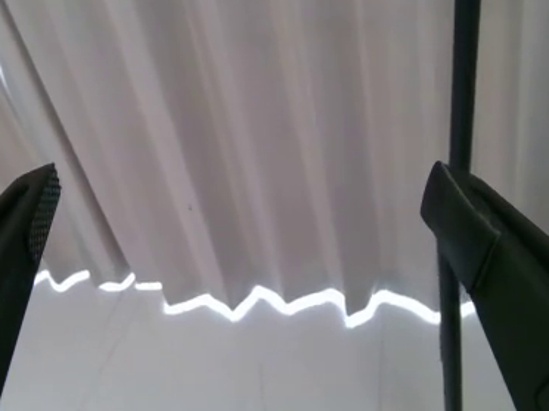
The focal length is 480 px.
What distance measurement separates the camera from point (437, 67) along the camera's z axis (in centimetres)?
104.9

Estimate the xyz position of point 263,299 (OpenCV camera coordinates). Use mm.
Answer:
(-38, 277, 1439)

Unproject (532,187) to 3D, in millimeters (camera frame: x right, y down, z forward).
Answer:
(584, -43, 1201)

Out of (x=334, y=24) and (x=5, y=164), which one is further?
(x=5, y=164)

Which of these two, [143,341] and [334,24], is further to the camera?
[143,341]

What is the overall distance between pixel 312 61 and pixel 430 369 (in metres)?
0.774

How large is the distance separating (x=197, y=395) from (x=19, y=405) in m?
0.517

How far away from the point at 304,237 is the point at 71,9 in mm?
847

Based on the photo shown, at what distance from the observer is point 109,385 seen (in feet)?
4.223

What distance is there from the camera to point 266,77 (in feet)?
3.629

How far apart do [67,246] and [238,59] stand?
90.6cm

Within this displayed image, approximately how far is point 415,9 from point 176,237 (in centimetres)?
88.6

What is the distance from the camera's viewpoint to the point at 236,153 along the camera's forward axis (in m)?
1.242

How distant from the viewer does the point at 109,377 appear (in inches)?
51.32

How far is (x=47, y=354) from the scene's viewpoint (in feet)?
4.571

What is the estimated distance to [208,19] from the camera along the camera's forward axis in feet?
3.387

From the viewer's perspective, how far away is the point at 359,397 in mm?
1184

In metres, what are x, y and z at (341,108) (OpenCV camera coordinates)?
(0.149, -0.225, 1.135)

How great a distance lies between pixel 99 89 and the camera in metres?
1.163

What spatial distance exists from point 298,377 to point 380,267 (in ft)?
1.297
